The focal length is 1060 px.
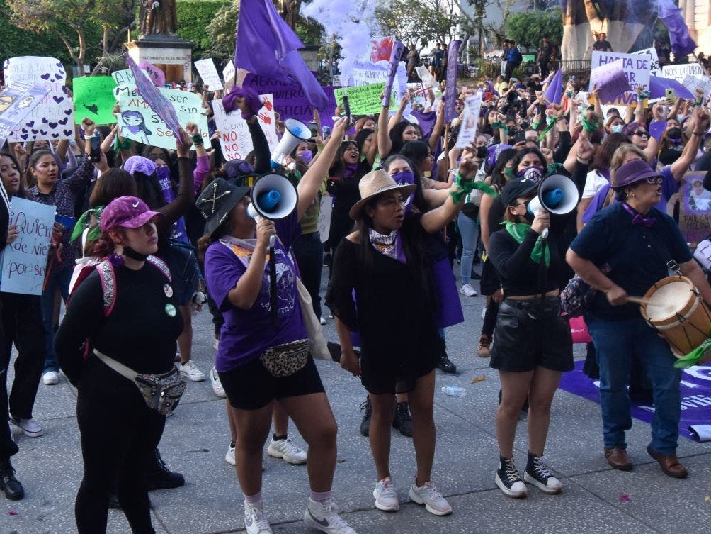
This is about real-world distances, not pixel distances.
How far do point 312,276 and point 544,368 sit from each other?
2.32m

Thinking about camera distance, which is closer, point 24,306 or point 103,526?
point 103,526

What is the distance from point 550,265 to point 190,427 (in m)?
2.49

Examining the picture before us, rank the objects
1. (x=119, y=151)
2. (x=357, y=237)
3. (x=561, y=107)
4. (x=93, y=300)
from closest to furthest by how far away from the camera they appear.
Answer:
1. (x=93, y=300)
2. (x=357, y=237)
3. (x=119, y=151)
4. (x=561, y=107)

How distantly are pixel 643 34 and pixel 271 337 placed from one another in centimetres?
2775

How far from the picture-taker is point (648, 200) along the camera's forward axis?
5.51 metres

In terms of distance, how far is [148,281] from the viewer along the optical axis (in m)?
4.29

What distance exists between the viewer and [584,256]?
5.58 m

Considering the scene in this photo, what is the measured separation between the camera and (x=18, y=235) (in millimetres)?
5676

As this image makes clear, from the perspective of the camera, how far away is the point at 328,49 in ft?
116

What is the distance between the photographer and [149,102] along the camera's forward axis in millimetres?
6778

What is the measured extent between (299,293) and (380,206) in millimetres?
554

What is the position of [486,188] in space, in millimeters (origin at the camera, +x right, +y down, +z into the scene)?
(633, -383, 5173)

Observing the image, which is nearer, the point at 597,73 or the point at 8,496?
the point at 8,496

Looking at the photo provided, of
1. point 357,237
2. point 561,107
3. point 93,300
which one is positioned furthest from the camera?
point 561,107

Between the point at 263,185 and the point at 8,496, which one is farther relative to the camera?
the point at 8,496

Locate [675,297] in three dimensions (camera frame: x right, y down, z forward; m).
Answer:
(1.62, 0.15, 5.46)

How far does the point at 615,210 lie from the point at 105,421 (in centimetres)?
285

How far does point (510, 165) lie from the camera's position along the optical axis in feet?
27.5

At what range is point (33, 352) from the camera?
5.86 meters

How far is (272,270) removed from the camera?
464 centimetres

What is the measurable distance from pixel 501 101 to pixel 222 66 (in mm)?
20025

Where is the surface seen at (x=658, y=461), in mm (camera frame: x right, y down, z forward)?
(1650, 1055, 5879)
